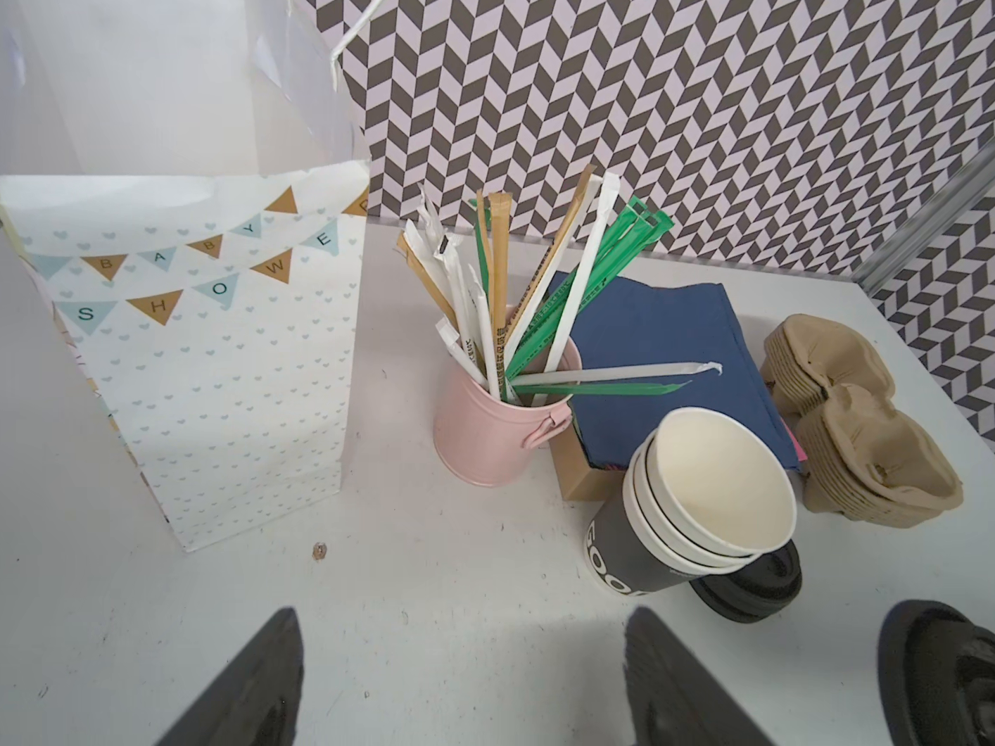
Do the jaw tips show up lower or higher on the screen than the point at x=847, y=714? Higher.
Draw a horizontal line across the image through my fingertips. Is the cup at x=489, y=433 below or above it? Above.
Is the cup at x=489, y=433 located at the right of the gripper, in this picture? Yes
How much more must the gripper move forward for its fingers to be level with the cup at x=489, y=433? 223 mm forward.
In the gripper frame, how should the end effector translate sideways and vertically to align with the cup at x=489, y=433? 34 mm right, 116 mm down.
